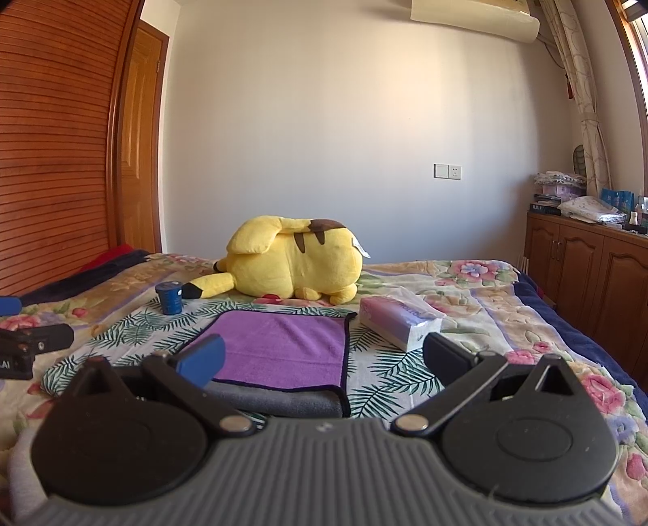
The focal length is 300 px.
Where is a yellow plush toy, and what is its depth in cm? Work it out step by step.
Pixel: (284, 258)
Opposite edges: (274, 294), (277, 216)
Span in the image = √((277 - 274)² + (294 - 216)²) = 78 px
Real span ≈ 21.6 cm
Distance from the camera = focal length × real span / span in the image = 300 × 21.6 / 78 = 83.1 cm
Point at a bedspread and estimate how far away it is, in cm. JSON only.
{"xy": [480, 304], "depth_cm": 74.6}
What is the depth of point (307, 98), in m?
1.62
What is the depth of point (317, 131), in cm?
167.0
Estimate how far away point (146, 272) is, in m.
0.87
